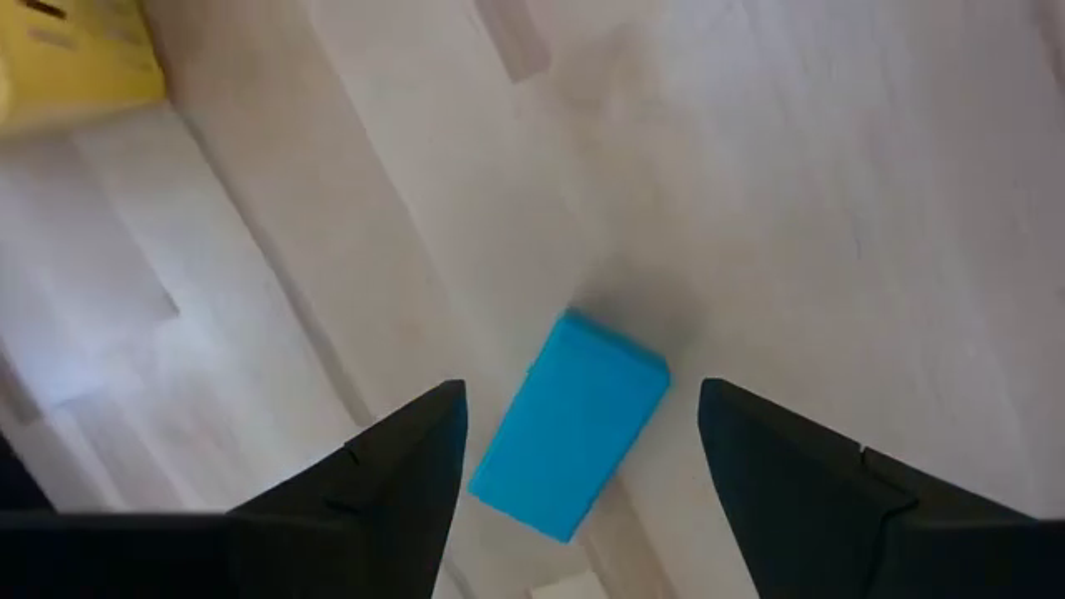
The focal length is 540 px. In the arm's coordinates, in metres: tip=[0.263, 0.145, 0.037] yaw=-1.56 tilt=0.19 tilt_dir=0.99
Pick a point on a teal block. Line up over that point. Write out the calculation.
Teal block: pixel (571, 423)
Going straight down, the gripper lands at: (596, 348)
Offset right in the picture ≈ -0.007 m
Offset up in the picture ≈ -0.021 m
Picture right, in the arm's axes = (cos(yaw), sin(yaw)) = (cos(-1.56), sin(-1.56)) = (0.011, -1.000)
Picture up, in the arm's axes = (-sin(yaw), cos(yaw)) = (1.000, 0.011)
Move = offset right · picture right + offset up · picture up = -0.007 · (0.011, -1.000) + (-0.021) · (1.000, 0.011) = (-0.021, 0.007) m
Target = tip + move = (0.263, 0.145) + (-0.021, 0.007) = (0.242, 0.152) m
Distance to move = √((-0.021)² + 0.007²) = 0.022 m
Lined up to begin with (within 0.02 m)? 0.022 ≥ 0.02, so no
